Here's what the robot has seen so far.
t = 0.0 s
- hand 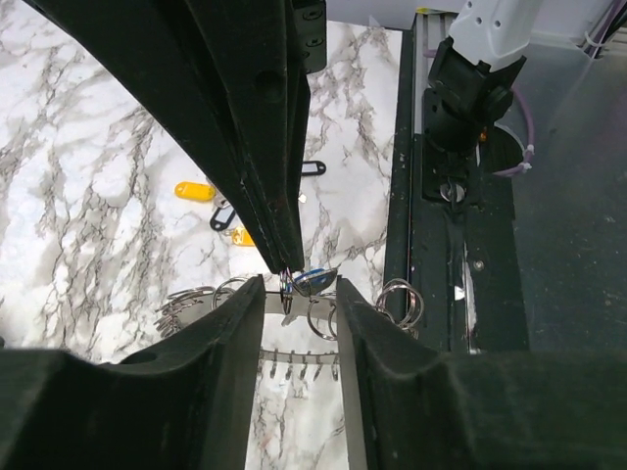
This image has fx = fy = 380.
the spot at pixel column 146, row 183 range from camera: 457 millimeters
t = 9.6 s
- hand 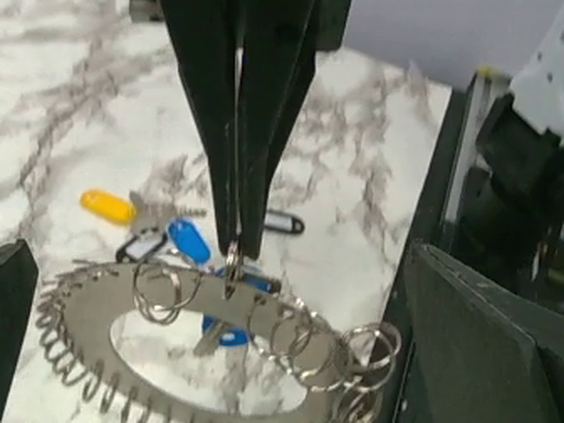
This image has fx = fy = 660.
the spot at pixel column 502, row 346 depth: 99 millimeters
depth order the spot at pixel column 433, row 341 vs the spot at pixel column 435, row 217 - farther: The spot at pixel column 435, row 217
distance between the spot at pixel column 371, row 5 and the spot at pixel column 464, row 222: 339 millimeters
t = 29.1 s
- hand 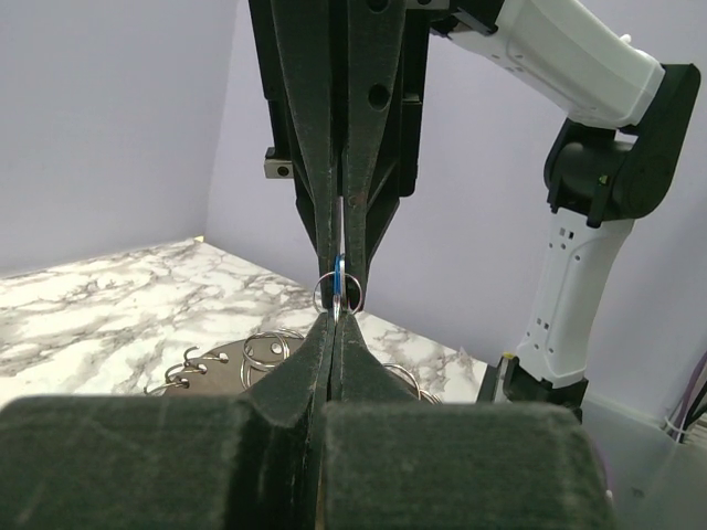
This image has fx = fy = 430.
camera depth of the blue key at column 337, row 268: 162 millimeters
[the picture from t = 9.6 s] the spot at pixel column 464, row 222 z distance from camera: 601 millimeters
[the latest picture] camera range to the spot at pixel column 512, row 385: 522 millimeters
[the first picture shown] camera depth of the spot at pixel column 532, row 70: 607 millimeters
